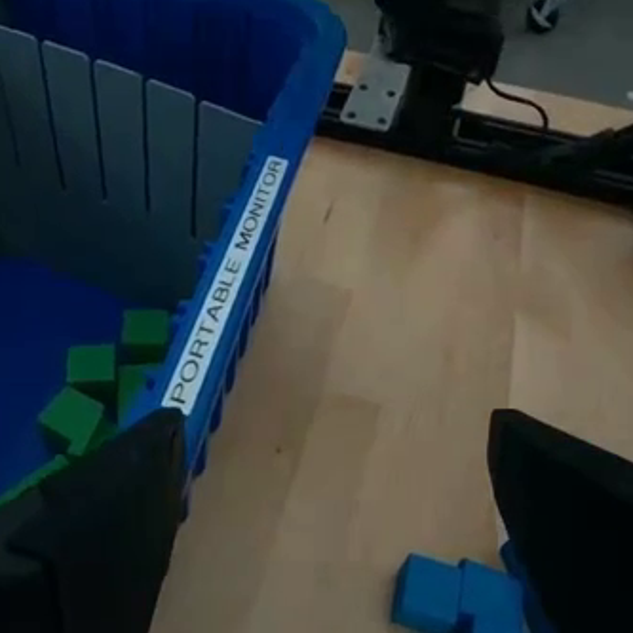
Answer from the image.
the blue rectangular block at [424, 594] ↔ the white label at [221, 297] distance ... 20.8 cm
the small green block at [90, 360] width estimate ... 2.9 cm
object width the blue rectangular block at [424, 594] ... 3.2 cm
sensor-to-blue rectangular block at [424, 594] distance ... 32.4 cm
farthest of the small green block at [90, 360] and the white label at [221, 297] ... The small green block
